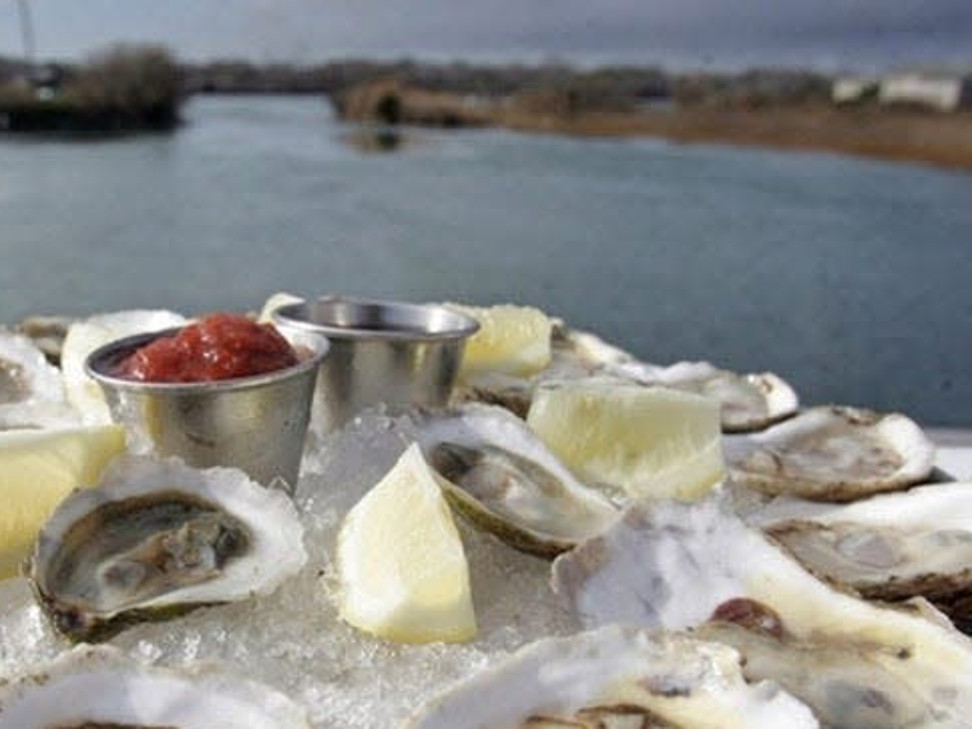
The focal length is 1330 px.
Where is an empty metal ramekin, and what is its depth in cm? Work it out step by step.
Position in the image: (380, 354)
Endpoints: (280, 326), (460, 356)
Span in the image = √((460 − 280)² + (356 − 326)²) = 182 px
True span ≈ 5.2 cm
Distance = focal length × true span ÷ span in the image = 1330 × 5.2 ÷ 182 = 38.0 cm
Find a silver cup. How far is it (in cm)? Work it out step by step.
Position in the image: (219, 410)
Endpoints: (105, 396), (306, 422)
Span in the image = √((306 − 105)² + (422 − 396)²) = 203 px
True span ≈ 5.0 cm
Distance = focal length × true span ÷ span in the image = 1330 × 5.0 ÷ 203 = 32.8 cm
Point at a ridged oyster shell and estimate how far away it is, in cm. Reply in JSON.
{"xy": [802, 637], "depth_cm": 27.9}
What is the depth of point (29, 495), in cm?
29.6
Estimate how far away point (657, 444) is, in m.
0.332
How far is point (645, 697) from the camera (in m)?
0.241
